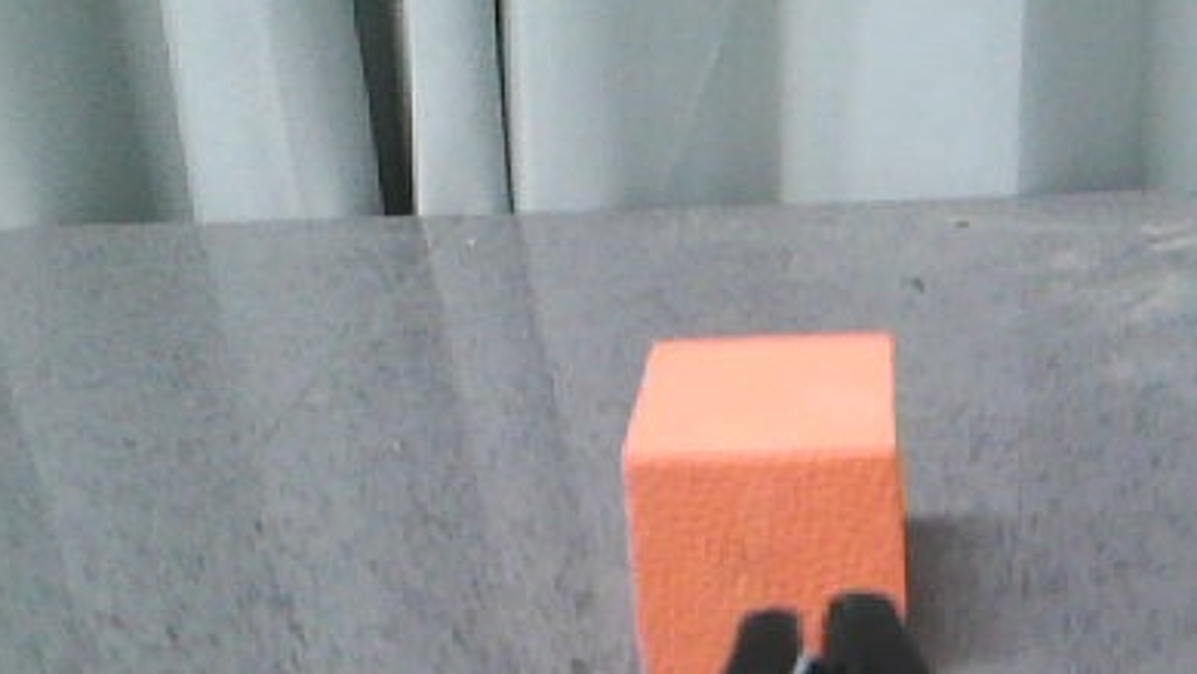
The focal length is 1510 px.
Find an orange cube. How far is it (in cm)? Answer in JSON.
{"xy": [764, 469], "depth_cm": 31.7}
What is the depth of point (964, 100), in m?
0.672
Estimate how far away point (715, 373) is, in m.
0.354
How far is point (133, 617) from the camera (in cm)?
38.1
